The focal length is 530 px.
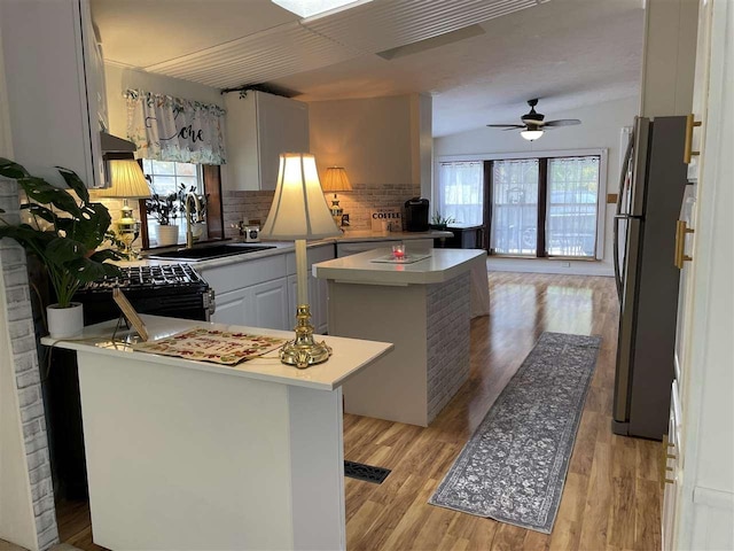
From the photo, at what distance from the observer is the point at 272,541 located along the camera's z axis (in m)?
1.51

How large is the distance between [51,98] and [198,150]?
2.38 m

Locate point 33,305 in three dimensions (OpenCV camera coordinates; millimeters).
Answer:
(-1245, 114, 1965)

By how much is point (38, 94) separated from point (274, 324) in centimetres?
256

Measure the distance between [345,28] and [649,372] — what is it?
265 cm

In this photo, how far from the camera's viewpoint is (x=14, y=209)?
1.76 m

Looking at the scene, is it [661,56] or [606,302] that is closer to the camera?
[661,56]

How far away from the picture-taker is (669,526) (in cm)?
143

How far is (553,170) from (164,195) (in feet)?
20.6

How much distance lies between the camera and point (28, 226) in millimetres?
1681

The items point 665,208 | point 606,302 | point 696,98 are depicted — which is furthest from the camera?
point 606,302

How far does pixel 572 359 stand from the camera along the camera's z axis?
405 centimetres

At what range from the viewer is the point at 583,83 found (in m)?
6.20

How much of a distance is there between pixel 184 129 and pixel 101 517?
2.95m

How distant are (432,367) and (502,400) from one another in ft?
1.93

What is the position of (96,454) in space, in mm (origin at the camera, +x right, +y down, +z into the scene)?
(-947, 625, 1843)

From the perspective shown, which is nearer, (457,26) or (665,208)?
(665,208)

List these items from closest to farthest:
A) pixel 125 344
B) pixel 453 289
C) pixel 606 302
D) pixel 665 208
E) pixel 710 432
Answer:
pixel 710 432, pixel 125 344, pixel 665 208, pixel 453 289, pixel 606 302

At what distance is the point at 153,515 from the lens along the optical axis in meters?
1.74

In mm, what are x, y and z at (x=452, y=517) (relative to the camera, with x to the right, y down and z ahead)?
(342, 966, 2104)

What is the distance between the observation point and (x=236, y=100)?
4.44 m

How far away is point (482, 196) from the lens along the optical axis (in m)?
8.85
